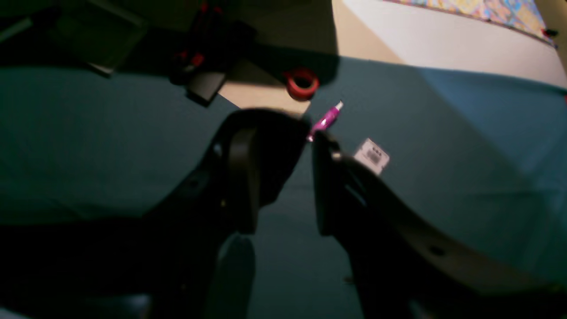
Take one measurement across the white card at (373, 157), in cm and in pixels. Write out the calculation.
Actual size ~ 4.9 cm
Endpoints: (360, 147), (385, 166)
Size in the image = sqrt((385 - 360)**2 + (166 - 147)**2) = 31 px
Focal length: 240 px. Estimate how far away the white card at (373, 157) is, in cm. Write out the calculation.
Distance = focal length * actual size / size in the image = 240 * 4.9 / 31 = 37.9 cm
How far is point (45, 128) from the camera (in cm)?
29.9
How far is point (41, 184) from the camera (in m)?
0.280
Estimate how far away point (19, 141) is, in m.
0.288
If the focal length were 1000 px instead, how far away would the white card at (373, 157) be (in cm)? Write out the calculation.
Distance = focal length * actual size / size in the image = 1000 * 4.9 / 31 = 158.1 cm
